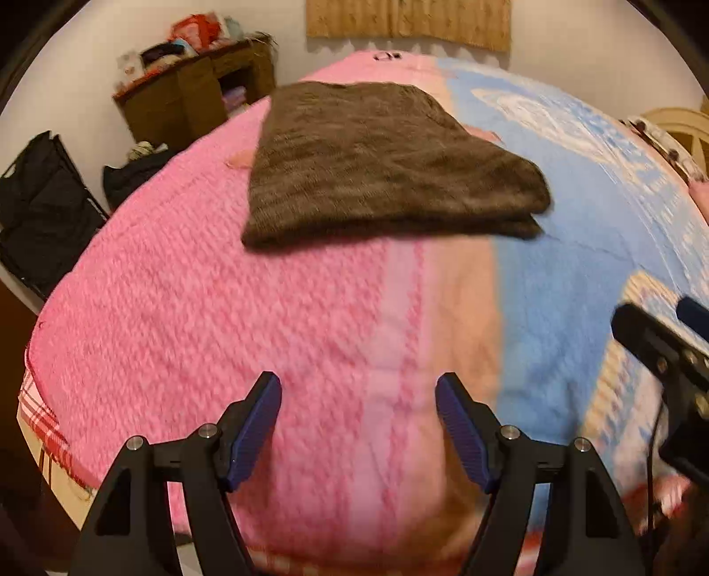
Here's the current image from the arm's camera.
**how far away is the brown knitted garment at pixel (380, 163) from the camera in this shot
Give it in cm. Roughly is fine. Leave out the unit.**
15

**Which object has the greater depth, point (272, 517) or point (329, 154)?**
point (329, 154)

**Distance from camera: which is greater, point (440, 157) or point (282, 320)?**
point (440, 157)

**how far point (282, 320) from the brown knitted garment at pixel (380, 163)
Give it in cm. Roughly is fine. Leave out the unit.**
11

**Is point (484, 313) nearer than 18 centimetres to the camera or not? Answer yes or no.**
yes

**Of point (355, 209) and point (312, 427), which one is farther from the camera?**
point (355, 209)

